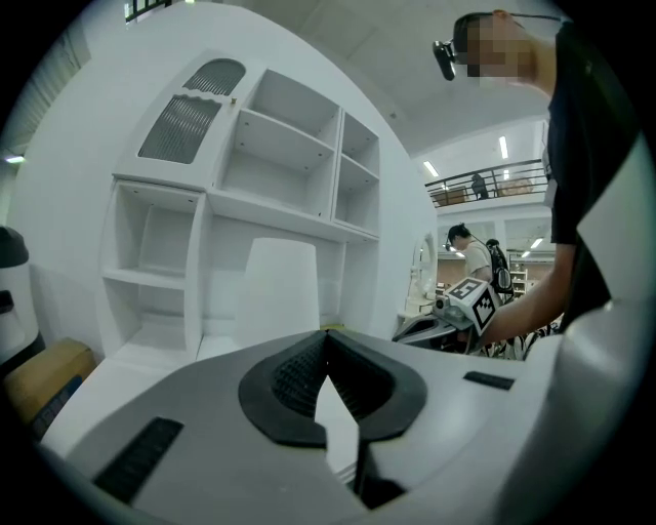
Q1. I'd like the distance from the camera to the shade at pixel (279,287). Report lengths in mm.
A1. 210 mm

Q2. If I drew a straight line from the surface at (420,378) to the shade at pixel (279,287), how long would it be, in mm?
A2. 193 mm

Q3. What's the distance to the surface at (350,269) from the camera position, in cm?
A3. 85.5 cm

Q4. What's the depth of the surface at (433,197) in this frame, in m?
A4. 3.536 m

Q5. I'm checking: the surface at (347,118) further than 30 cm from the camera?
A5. Yep

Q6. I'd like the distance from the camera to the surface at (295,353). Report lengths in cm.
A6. 7.7 cm

